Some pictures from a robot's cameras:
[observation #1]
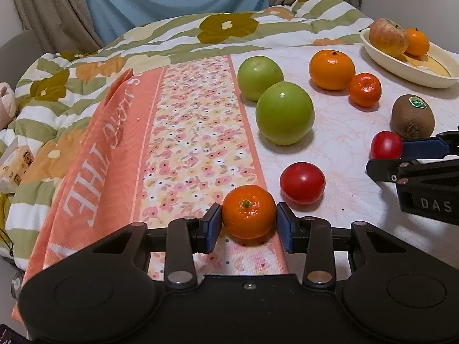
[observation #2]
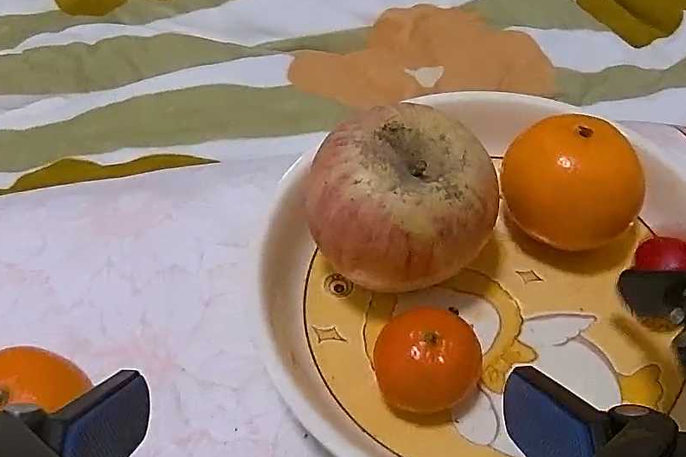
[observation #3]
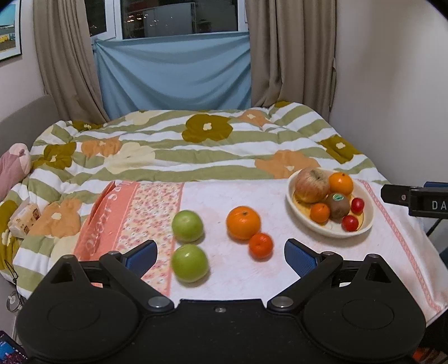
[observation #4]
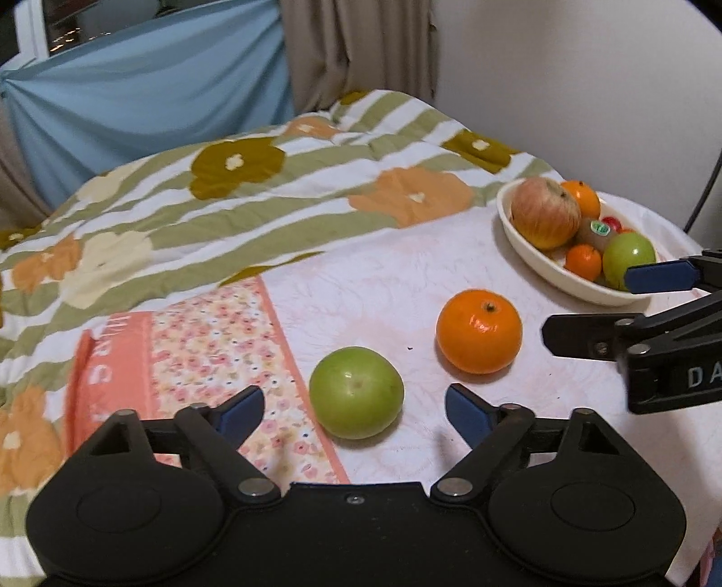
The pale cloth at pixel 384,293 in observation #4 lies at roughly twenty-seven centimetres from the camera.
